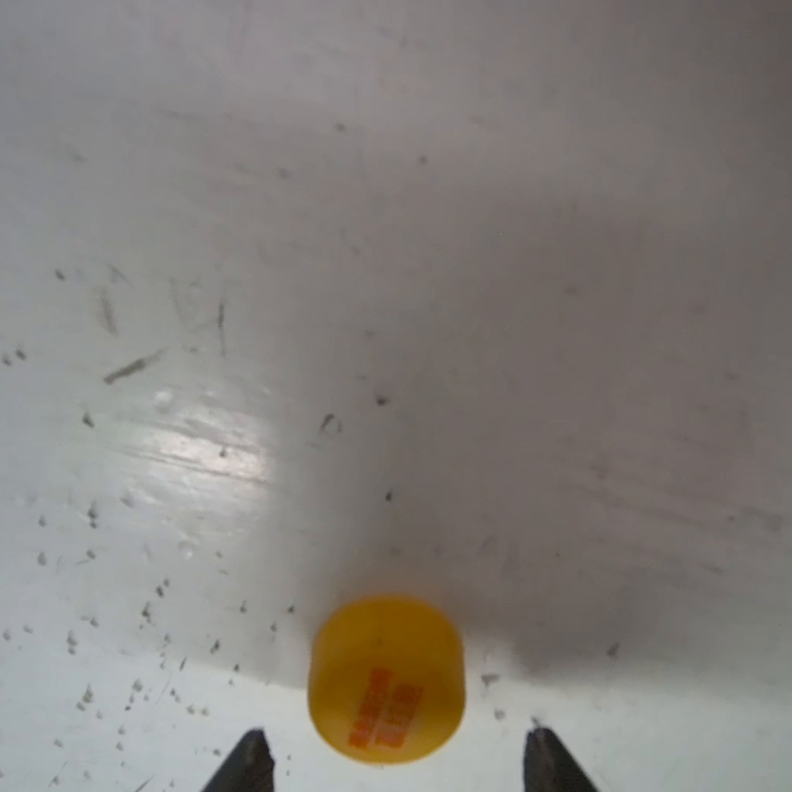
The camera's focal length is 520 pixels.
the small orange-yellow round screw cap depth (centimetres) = 9.2
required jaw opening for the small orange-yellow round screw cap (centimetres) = 2.8
